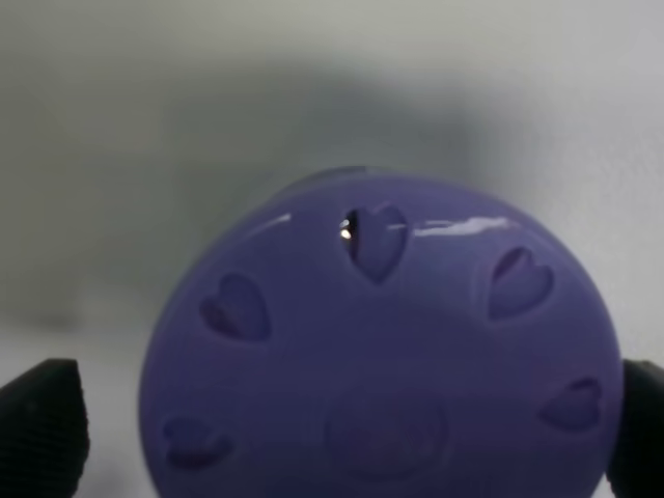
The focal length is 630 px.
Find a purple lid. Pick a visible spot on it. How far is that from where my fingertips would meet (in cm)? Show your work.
Where the fingertips would meet: at (347, 406), depth ≈ 12.0 cm
Purple lid: at (384, 353), depth ≈ 9.0 cm
Forward = object depth − fingertip depth = 9.0 − 12.0 = -3.0 cm
Right of the fingertips ≈ 0.5 cm
Down from the fingertips ≈ -1.5 cm
Total distance = √(forward² + right² + down²) = √((-3.0)² + 0.5² + (-1.5)²) = 3.4 cm
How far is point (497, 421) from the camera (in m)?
0.094
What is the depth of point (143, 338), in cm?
14.8
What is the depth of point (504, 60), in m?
0.141
